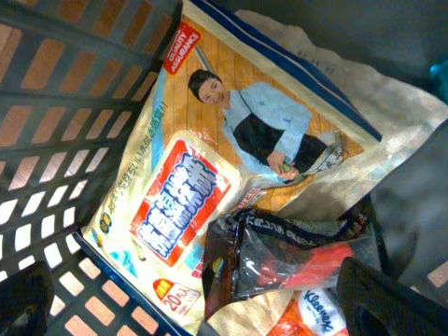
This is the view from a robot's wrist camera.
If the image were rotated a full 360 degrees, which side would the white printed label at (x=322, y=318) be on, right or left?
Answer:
Right.
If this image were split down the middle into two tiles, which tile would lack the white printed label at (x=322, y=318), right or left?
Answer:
Left.
